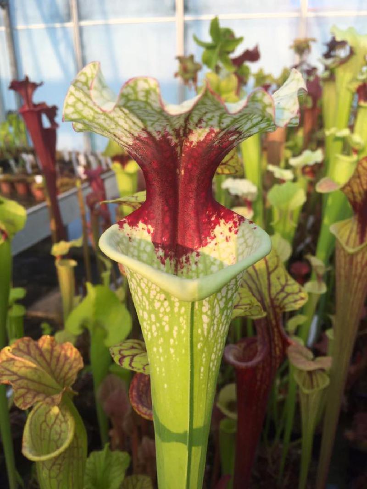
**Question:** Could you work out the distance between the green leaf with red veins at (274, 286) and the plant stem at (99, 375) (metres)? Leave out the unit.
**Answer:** 0.180

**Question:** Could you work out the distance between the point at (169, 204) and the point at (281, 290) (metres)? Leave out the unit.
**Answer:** 0.123

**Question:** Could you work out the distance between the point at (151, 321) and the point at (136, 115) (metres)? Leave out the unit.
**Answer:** 0.102

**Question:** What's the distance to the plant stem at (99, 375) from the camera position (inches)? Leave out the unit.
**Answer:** 17.6

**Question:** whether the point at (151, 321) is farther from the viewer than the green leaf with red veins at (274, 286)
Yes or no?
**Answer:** no

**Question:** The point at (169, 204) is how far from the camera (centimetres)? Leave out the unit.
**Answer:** 26.6

